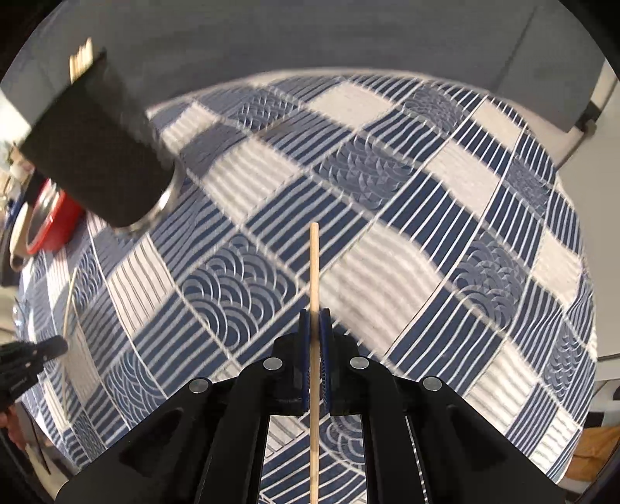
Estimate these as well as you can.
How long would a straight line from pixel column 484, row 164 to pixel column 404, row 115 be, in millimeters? 104 mm
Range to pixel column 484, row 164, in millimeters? 192 mm
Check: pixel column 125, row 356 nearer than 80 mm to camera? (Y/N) N
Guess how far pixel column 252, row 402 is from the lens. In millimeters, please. 54 mm
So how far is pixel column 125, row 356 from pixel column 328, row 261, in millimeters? 205 mm
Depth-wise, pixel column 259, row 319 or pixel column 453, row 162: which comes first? Pixel column 259, row 319
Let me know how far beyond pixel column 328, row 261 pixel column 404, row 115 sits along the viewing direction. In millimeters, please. 45 mm
